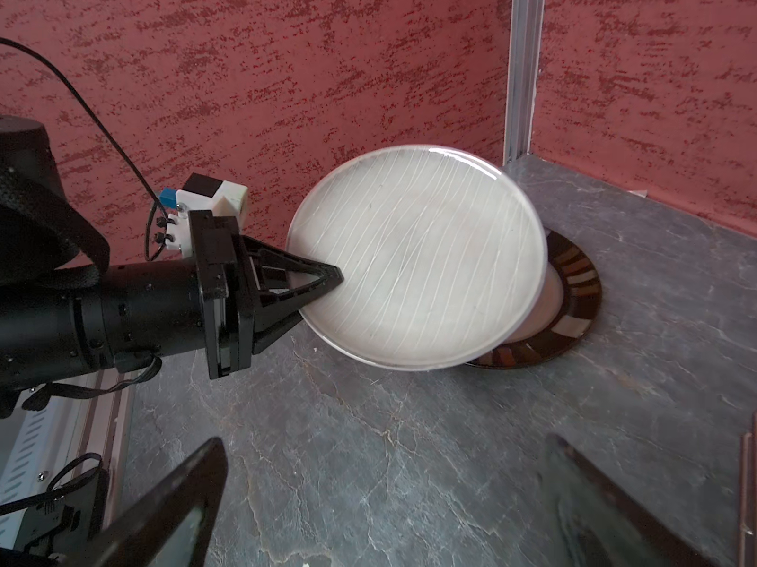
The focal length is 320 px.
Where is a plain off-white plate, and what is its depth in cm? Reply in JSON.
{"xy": [428, 229], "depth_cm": 26.9}
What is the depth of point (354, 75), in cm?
44.9
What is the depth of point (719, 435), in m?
0.243
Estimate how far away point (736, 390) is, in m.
0.261
